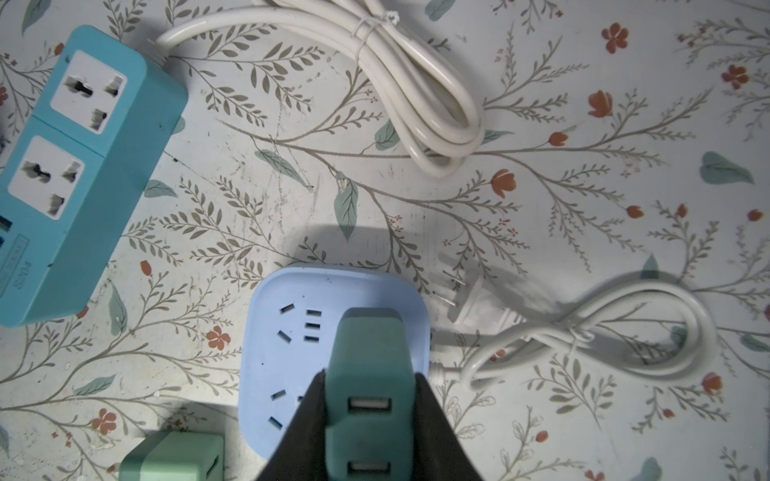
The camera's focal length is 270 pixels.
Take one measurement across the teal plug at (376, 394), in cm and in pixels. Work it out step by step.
True size ≈ 2.5 cm
Edges: (325, 394), (415, 394)
Apparent size = 415 - 325 = 90 px
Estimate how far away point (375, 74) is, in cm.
14.8
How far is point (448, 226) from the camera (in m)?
0.169
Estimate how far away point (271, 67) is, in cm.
17.5
